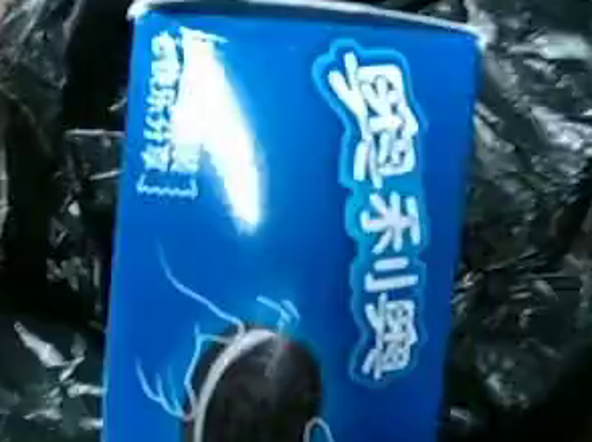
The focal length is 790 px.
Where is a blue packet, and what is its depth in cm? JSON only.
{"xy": [302, 132], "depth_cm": 9.8}
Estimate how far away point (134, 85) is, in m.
0.102
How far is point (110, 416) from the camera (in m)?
0.106
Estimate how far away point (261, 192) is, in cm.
9.9
